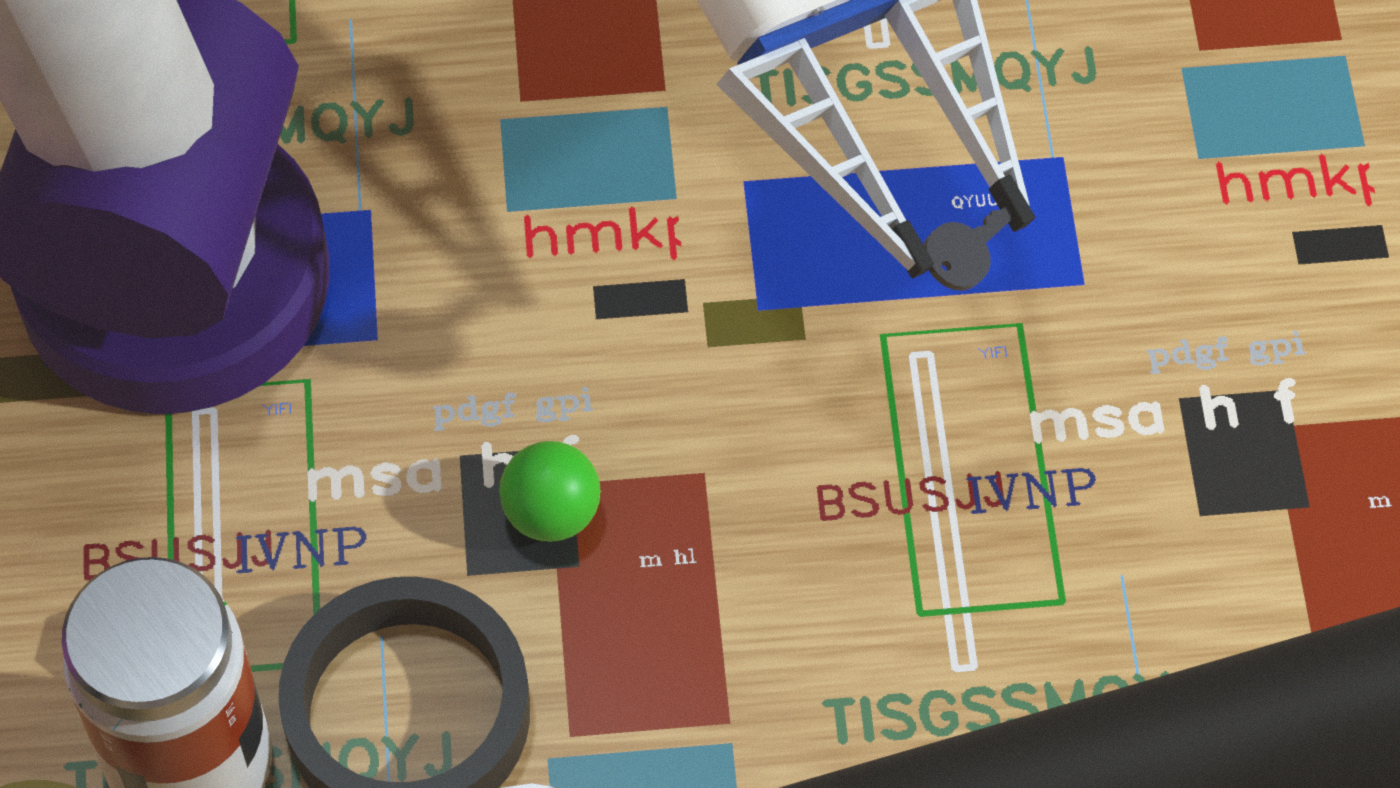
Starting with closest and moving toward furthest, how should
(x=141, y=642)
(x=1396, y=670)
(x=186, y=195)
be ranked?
(x=1396, y=670) < (x=141, y=642) < (x=186, y=195)

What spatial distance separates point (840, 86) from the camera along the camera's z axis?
4.756 feet

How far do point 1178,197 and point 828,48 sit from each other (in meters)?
0.164

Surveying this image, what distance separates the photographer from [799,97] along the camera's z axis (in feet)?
4.747

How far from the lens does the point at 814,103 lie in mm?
1256

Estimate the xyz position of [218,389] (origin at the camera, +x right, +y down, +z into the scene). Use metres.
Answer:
(-0.194, -0.002, 1.361)

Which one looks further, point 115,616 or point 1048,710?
point 115,616

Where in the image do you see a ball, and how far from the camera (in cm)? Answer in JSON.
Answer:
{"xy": [549, 491], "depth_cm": 131.6}

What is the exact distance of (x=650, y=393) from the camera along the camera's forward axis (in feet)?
4.524

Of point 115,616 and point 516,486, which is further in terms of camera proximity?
point 516,486

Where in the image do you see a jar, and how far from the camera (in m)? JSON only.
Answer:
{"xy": [164, 680], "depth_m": 1.182}

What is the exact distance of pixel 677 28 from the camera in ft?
4.802

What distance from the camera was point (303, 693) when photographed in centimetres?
129.0

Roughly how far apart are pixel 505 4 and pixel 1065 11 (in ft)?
0.799

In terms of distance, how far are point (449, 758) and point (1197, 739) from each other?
495 millimetres

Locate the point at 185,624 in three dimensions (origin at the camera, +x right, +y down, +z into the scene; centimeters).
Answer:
(-18.2, 8.1, 119.2)

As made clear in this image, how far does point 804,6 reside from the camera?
1.240 metres

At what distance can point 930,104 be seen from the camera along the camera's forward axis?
1.445 metres

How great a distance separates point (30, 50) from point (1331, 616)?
21.52 inches
